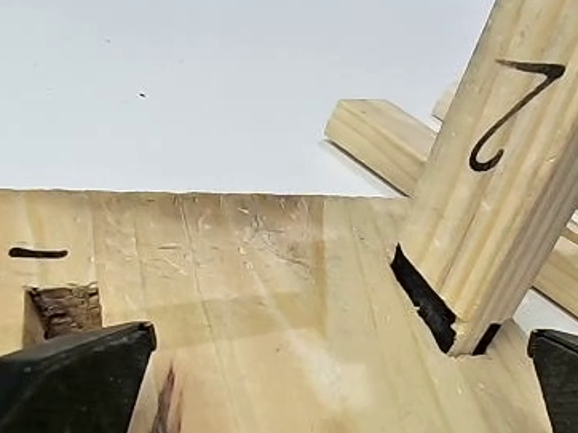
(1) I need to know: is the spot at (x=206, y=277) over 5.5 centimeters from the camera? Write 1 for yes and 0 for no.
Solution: 1
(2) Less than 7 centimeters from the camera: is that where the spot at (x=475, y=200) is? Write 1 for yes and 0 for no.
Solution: 0
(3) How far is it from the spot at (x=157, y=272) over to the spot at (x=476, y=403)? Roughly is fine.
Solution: ~8 centimeters.
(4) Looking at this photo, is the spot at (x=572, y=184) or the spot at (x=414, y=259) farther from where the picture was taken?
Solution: The spot at (x=414, y=259).
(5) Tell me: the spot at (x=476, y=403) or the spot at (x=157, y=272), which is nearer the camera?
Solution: The spot at (x=476, y=403).
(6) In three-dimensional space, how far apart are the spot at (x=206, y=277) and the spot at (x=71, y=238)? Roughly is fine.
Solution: ~3 centimeters.
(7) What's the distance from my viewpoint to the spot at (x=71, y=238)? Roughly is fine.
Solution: ~13 centimeters.
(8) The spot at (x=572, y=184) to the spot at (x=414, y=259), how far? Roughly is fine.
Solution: ~4 centimeters.
